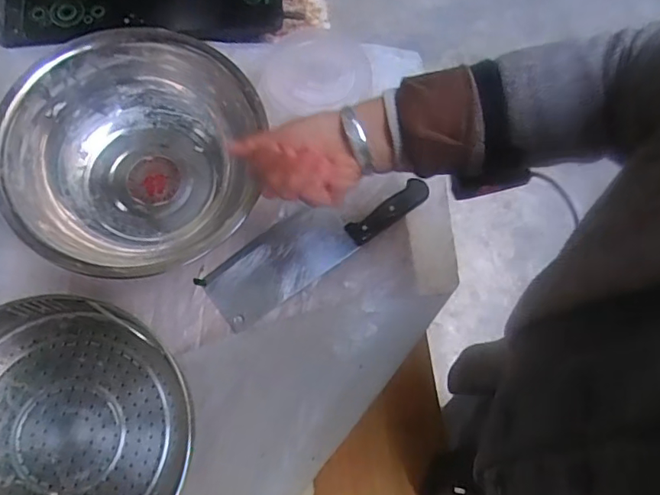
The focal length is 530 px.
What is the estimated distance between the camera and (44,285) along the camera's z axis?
59.3 centimetres

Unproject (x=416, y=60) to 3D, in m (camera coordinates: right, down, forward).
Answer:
(0.124, -0.267, 0.768)

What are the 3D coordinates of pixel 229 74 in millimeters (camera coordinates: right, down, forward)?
(-114, -196, 602)

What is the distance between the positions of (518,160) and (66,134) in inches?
19.88

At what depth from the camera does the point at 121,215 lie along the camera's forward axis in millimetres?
631

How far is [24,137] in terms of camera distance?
570 millimetres

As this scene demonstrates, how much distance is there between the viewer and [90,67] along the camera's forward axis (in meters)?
0.609

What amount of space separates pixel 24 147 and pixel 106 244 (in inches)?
5.30

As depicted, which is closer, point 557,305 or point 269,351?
point 557,305

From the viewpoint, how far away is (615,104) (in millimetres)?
395

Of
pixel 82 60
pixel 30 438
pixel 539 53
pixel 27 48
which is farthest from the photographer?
pixel 27 48

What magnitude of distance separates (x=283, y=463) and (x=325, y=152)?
0.921 feet

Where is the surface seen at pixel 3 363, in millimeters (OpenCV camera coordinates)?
(-305, 109, 492)

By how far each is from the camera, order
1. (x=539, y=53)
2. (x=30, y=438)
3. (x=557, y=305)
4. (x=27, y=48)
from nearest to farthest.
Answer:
(x=557, y=305)
(x=539, y=53)
(x=30, y=438)
(x=27, y=48)

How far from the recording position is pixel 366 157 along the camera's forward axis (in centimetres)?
46.1

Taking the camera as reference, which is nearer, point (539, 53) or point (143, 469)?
point (539, 53)

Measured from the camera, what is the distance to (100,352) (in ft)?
1.649

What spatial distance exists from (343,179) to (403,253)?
0.200 metres

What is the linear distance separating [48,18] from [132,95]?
0.161 metres

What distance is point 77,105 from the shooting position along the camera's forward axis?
2.049ft

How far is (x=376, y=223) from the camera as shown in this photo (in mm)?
639

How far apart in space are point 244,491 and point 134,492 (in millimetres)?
96
